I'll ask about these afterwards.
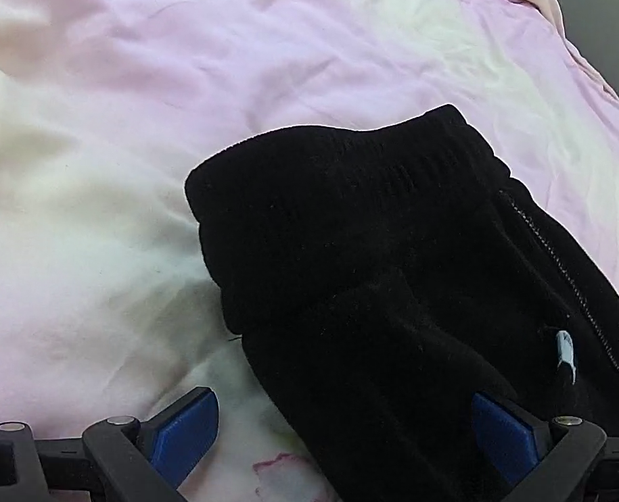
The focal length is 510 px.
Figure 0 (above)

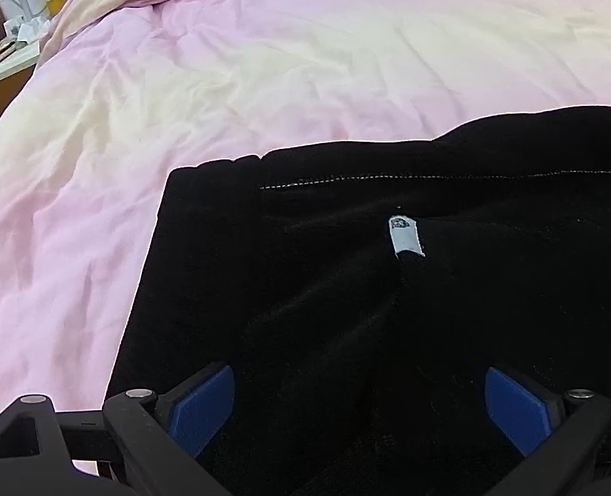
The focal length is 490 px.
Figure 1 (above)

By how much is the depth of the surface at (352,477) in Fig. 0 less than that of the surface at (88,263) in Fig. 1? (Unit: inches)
7.2 in

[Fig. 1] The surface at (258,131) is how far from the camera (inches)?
15.6 in

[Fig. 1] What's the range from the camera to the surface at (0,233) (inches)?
13.6 in

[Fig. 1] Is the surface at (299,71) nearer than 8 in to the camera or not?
no

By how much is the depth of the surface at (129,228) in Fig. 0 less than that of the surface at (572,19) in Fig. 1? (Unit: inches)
11.3 in

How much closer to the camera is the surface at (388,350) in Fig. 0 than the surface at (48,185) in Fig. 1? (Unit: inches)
9.7 in

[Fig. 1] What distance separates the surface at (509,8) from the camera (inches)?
19.5 in

